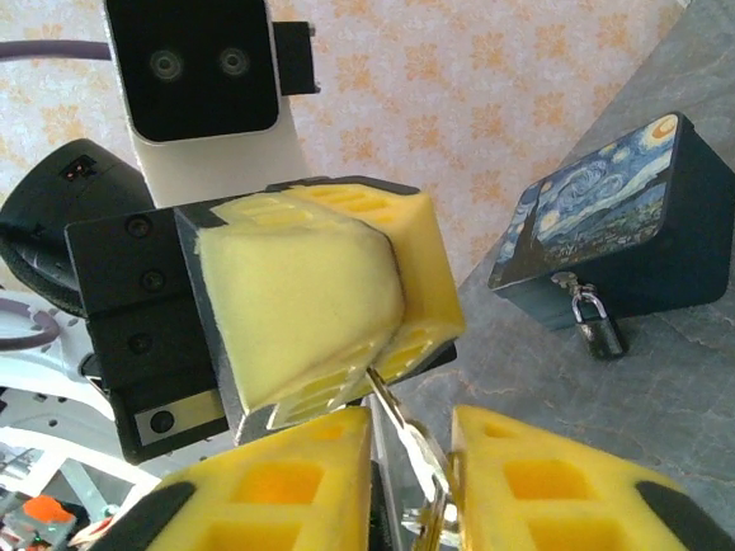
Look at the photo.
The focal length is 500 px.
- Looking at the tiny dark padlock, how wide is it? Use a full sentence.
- The true width of the tiny dark padlock is 2.6 cm.
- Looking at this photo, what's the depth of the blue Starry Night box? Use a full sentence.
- Judging by eye, the blue Starry Night box is 33.0 cm from the camera.
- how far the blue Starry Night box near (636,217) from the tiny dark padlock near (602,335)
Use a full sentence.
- Between the blue Starry Night box near (636,217) and the tiny dark padlock near (602,335), the distance is 9.6 cm.
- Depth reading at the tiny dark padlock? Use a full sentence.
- In camera coordinates, the tiny dark padlock has a depth of 37.1 cm.
